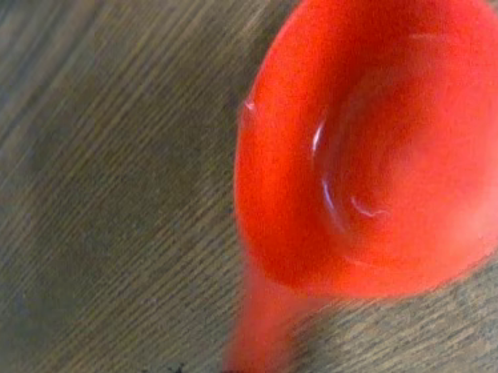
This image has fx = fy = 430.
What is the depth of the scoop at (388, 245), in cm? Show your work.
True size ≈ 6.2 cm
Edges: (239, 226), (486, 258)
Apparent size = sqrt((486 - 239)^2 + (258 - 226)^2) = 249 px
Depth = focal length * true size / apparent size = 430 * 6.2 / 249 = 10.7 cm
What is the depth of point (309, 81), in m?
0.103
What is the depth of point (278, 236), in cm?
11.4
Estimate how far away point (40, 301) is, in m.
0.161
